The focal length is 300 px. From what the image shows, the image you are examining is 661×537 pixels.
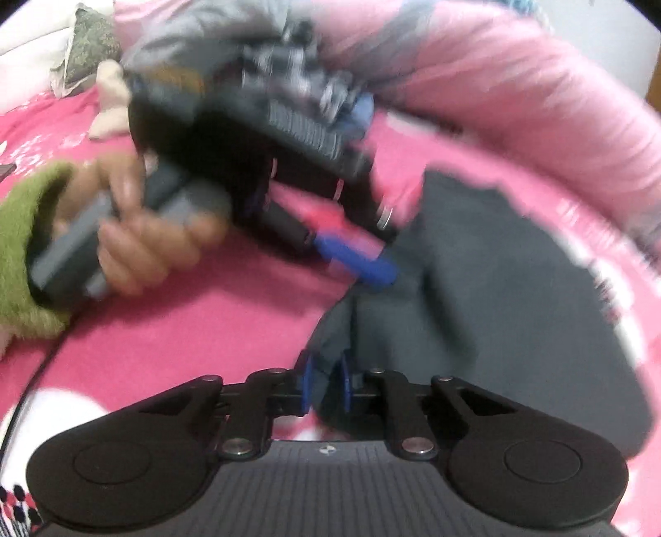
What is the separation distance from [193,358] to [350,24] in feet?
1.76

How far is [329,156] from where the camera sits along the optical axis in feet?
0.42

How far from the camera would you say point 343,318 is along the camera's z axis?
0.18 m

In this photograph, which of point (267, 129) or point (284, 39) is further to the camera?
point (284, 39)

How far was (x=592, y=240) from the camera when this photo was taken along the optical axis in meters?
0.36

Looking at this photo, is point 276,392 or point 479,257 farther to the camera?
point 479,257

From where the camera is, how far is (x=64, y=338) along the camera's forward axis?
13.6 cm

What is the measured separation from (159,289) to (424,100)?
524mm

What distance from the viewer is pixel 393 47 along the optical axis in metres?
0.39

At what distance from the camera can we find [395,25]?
14.39 inches

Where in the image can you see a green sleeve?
[25,248]

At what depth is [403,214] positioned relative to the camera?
0.29 m

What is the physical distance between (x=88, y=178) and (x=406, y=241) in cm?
22.2

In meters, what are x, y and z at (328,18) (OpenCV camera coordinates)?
(-0.001, -0.448, 0.379)

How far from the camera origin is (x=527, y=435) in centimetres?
5.3

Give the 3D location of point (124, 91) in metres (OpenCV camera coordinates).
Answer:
(-0.307, -0.291, 0.321)

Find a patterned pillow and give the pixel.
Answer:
(87, 46)

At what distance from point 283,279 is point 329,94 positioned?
12.10 inches

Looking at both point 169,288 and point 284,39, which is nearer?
point 169,288
